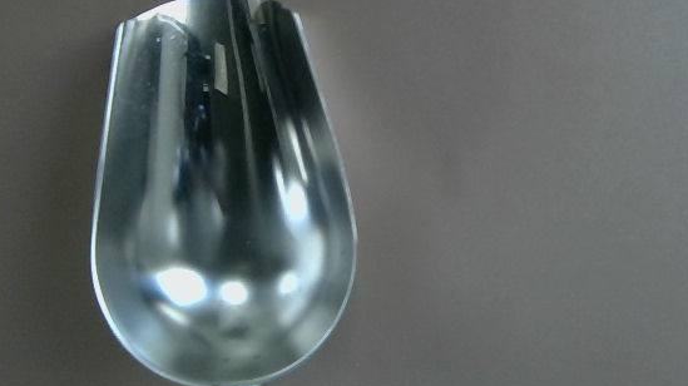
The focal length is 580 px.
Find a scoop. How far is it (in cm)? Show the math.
Pixel: (223, 232)
Edges: (95, 206), (351, 206)
Span in the image = 351 - 95 = 256 px
Actual span ≈ 10.5 cm
Depth = focal length · actual span / span in the image = 580 · 10.5 / 256 = 23.8 cm
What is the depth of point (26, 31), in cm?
25.2
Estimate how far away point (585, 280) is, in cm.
25.1
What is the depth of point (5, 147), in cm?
25.8
